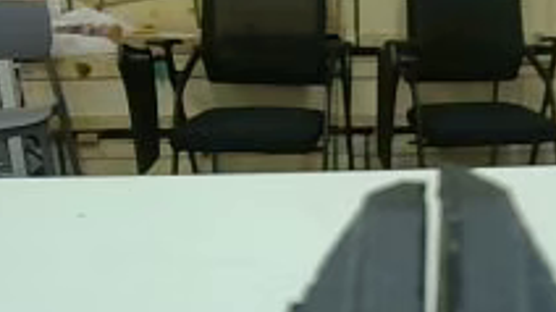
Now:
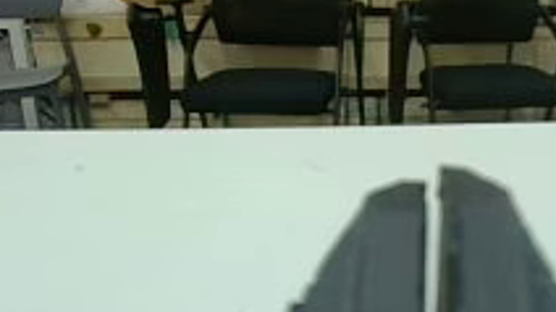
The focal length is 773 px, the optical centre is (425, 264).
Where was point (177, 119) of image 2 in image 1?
[166, 157]
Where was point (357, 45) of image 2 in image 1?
[345, 84]
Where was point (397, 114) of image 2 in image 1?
[385, 151]
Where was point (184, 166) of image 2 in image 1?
[186, 213]
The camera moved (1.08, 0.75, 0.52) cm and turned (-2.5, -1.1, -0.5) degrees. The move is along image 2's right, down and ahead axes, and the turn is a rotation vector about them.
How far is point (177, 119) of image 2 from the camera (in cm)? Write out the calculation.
In image 1: (166, 157)
Lens distortion: small
With the camera's turn undone = (166, 157) rotated by (2.5, 1.1, 0.5) degrees = (182, 121)
Disparity in x = 182 - 177 = 5 px, too small to triangulate
Depth by eye ~ 261.9 cm
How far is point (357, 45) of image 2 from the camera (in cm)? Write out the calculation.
In image 1: (345, 84)
Lens distortion: small
With the camera's turn undone = (345, 84) rotated by (2.5, 1.1, 0.5) degrees = (361, 48)
Disparity in x = 361 - 357 = 4 px, too small to triangulate
Depth by eye ~ 276.7 cm
